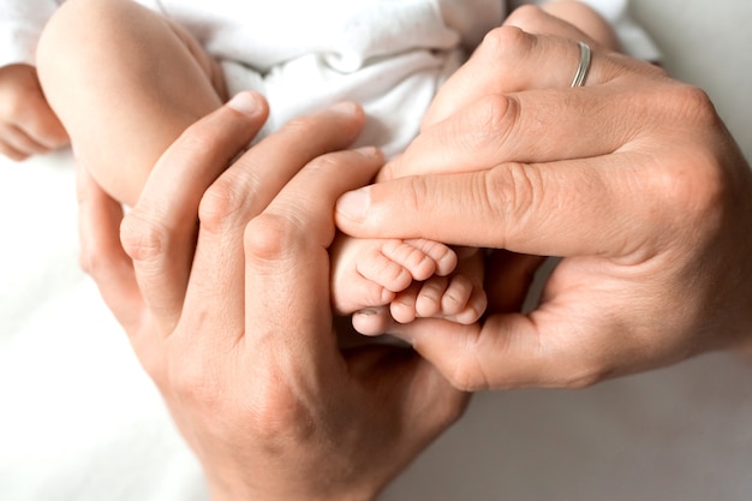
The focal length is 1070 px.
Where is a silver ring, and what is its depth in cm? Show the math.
Pixel: (582, 66)
Edge pixels: (578, 85), (586, 43)
Size in pixels = √((586 − 578)² + (85 − 43)²) = 43 px
Actual size ≈ 1.4 cm
Distance from the camera = focal length × actual size ÷ size in pixels = 1070 × 1.4 ÷ 43 = 34.8 cm
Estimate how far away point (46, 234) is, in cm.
45.3
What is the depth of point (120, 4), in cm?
38.9
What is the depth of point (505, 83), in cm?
35.0
